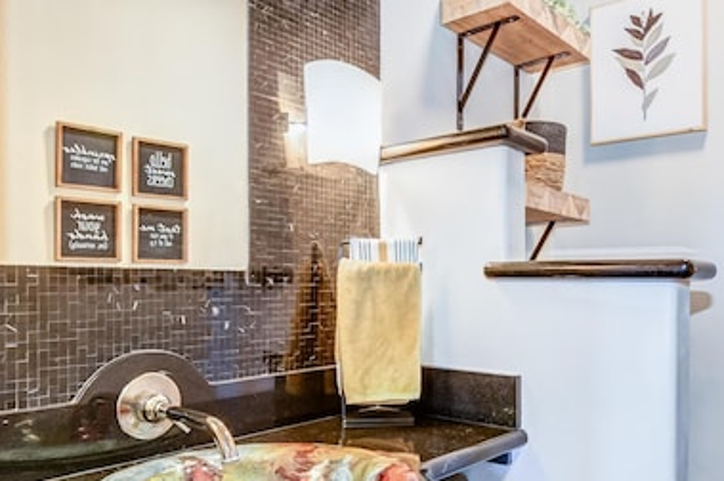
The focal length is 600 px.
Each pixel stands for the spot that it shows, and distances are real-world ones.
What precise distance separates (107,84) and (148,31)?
0.46ft

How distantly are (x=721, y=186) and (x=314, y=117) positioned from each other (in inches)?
56.9

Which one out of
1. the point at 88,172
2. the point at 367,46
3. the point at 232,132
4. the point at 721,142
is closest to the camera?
the point at 88,172

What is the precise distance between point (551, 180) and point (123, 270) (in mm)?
1181

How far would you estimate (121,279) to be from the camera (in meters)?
1.14

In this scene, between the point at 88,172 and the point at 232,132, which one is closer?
the point at 88,172

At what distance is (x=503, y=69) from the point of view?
2117mm

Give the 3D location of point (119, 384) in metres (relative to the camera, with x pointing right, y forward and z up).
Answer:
(-0.42, 1.12, -0.26)

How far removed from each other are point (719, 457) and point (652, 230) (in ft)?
2.69

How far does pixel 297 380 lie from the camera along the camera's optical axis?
1391mm

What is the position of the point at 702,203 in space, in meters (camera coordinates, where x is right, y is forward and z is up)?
(1.19, 2.00, 0.13)

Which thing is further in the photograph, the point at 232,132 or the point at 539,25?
the point at 539,25

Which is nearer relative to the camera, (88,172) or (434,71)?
(88,172)

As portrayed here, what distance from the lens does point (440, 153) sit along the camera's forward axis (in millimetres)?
1512

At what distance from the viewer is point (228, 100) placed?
4.33 feet

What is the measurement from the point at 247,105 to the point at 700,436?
180 centimetres

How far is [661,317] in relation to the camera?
45.2 inches

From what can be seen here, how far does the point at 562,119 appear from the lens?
236cm

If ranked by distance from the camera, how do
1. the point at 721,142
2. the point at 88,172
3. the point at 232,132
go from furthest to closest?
the point at 721,142 → the point at 232,132 → the point at 88,172

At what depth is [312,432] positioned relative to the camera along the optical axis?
1309 mm

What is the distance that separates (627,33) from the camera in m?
2.18

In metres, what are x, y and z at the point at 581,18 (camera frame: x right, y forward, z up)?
(0.86, 2.31, 0.87)

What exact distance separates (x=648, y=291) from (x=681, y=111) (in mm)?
1165
